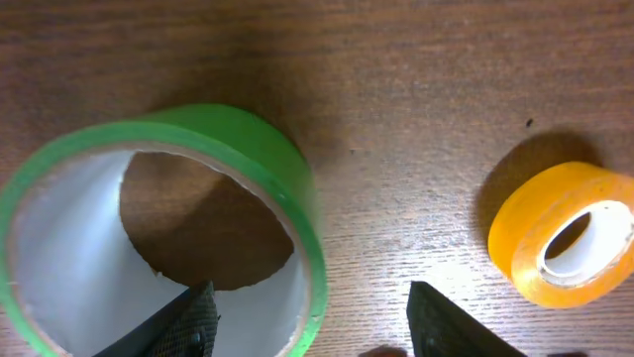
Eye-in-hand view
Making a collage where they overlap and the real depth order is kept, which of the green tape roll near column 212, row 133 or the smaller amber tape roll near column 576, row 189 goes behind?
Answer: the smaller amber tape roll
Splitting the photo down the middle, which half would be safe to throw away if the green tape roll near column 212, row 133 is needed, left or right?
Answer: right
Of the statements the smaller amber tape roll near column 576, row 189 is nearer or the green tape roll near column 212, row 133 is nearer, regarding closeness to the lens, which one holds?
Answer: the green tape roll is nearer
The green tape roll near column 212, row 133 sits toward which compass direction, west or east, if this photo was taken with the camera level and looking south?
Answer: east
If the image were mistakenly rotated a full 360 degrees, which side of centre would the smaller amber tape roll near column 576, row 189 land on, left or right?
Answer: right
